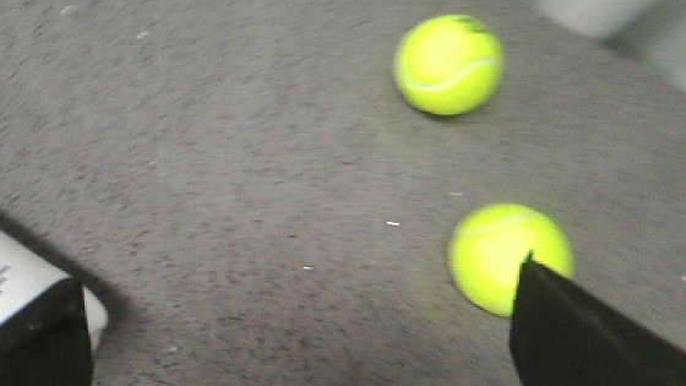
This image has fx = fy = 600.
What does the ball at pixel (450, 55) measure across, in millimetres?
about 71 mm

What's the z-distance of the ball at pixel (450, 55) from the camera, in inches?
about 15 in

